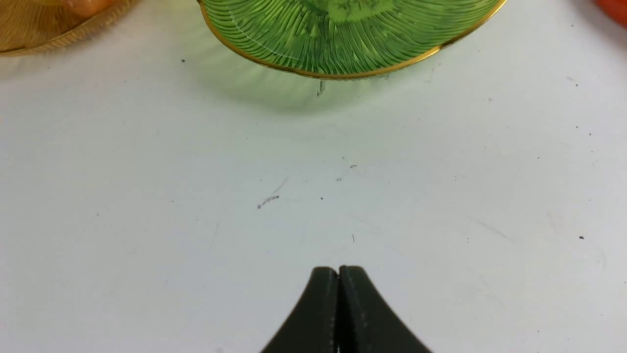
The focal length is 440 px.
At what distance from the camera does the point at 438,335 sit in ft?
0.84

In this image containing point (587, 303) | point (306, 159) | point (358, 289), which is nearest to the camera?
point (358, 289)

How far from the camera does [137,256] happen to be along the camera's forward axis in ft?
1.00

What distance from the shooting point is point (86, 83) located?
35.7cm

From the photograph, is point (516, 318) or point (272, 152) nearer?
point (516, 318)

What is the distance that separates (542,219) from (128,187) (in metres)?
0.28

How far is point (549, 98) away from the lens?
0.950 feet

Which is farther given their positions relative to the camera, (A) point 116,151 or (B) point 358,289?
(A) point 116,151

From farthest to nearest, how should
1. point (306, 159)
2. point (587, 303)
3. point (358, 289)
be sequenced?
point (306, 159)
point (587, 303)
point (358, 289)

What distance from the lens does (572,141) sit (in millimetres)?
279

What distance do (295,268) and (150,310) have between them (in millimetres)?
99

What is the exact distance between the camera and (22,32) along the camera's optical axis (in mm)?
375

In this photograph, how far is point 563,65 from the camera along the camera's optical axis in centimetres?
29.5

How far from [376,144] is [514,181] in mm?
89

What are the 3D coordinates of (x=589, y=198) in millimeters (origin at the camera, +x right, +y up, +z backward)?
(159, -8, -266)

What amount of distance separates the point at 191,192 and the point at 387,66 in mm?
161

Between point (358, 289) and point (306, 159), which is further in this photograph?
point (306, 159)

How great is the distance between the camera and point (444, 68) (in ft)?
1.01

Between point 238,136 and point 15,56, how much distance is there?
0.702ft

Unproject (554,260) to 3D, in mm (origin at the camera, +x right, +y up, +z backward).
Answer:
(134, -44, -259)

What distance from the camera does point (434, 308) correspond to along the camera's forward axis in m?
0.26

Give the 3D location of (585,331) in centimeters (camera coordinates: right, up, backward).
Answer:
(14.4, -8.0, -24.4)

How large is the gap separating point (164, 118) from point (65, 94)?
93 millimetres
